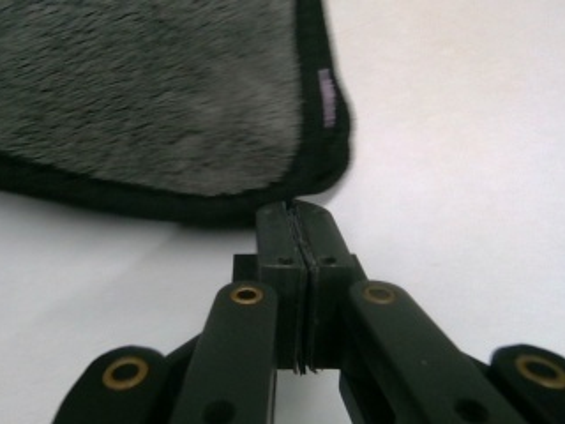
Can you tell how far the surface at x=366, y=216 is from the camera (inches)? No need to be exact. In this image, the depth of the surface at x=366, y=216 is roughly 5 in.
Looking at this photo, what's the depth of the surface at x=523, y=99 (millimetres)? The surface at x=523, y=99 appears at a camera distance of 174 mm.
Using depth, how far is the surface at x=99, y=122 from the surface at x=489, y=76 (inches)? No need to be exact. The surface at x=99, y=122 and the surface at x=489, y=76 sit about 6 in from each other.
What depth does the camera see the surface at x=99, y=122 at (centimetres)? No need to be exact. Measured from the camera, the surface at x=99, y=122 is 11 cm away.
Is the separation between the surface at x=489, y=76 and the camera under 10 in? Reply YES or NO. YES
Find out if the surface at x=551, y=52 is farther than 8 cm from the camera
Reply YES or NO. YES
